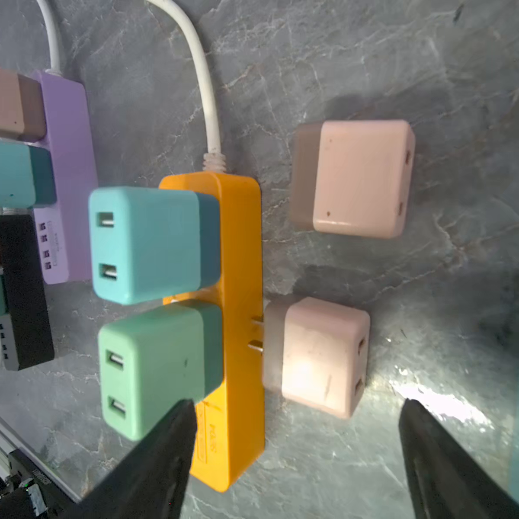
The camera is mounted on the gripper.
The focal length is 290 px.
Question: Which direction, left or right, in the camera's frame, would you tell someone to slide the green plug at pixel x=155, y=363 so it sits level with the gripper side to side?
Answer: right

Question: From the camera's view, which way should the teal plug at pixel x=146, y=242 not be slid if it is meant to get closer to the pink plug at pixel x=319, y=355 sideways: left or right?
Answer: left

Question: Scrolling through this picture from its upper end, which of the teal plug at pixel x=146, y=242 or the green plug at pixel x=155, y=363 do you come across first?
Answer: the teal plug

Question: Quick one, camera's view: which side of the green plug at pixel x=155, y=363 is farther from the gripper, left or right?
Answer: left

Question: Viewing the camera frame through a mirror by mistake, on which side of the gripper would the teal plug at pixel x=146, y=242 seem to be, right or left?
Answer: right

Question: Of the statements the black strip at pixel x=23, y=292 is nearer or the pink plug at pixel x=319, y=355 is nearer, regarding closeness to the lens, which one holds?
Answer: the pink plug is nearer

